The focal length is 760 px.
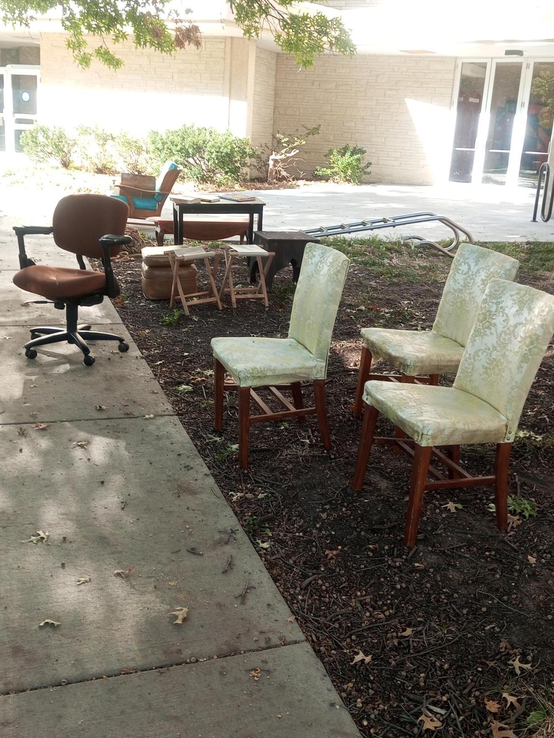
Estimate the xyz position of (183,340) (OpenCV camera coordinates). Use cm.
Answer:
(-73, -23, 591)

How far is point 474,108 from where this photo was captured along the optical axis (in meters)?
17.5

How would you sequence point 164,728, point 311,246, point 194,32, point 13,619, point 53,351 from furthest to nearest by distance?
point 194,32 > point 53,351 > point 311,246 > point 13,619 > point 164,728

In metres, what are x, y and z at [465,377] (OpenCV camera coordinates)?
(0.88, 0.04, 3.57)

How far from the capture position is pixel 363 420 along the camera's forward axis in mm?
3865

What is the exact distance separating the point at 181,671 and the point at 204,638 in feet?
0.57

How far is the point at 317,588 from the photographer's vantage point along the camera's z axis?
9.66 ft

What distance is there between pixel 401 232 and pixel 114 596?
9.35 meters

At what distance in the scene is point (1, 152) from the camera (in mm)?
20086

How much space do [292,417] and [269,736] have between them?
85.2 inches

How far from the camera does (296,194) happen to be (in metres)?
15.3

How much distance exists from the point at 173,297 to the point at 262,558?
3.98m

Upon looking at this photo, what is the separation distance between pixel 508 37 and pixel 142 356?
12.5m

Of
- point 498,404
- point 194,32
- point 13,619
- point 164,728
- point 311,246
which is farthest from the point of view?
point 194,32

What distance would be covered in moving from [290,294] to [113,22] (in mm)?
3870

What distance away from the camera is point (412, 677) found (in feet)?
8.21

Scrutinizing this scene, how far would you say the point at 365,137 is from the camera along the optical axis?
1855cm

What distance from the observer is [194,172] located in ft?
52.0

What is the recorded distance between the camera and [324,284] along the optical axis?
393cm

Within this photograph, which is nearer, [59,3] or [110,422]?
[110,422]

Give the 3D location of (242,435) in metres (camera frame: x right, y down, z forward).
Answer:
(-0.17, 0.33, 3.83)

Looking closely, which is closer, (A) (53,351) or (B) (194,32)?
(A) (53,351)

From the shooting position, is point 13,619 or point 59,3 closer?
point 13,619
